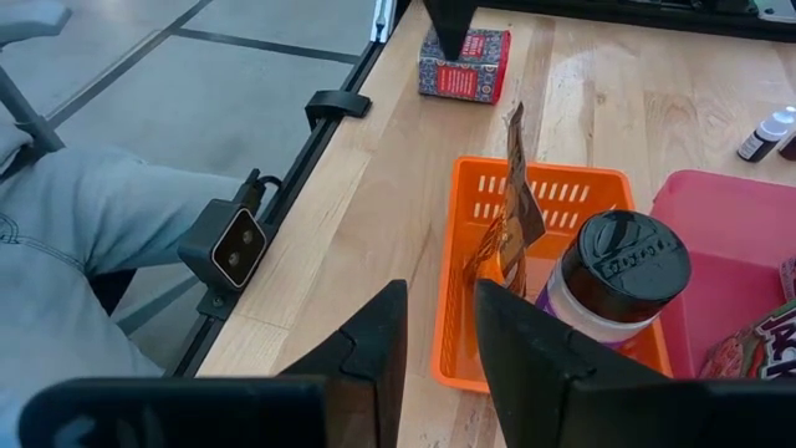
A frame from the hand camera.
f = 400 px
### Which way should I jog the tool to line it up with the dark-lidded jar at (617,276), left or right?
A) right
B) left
A)

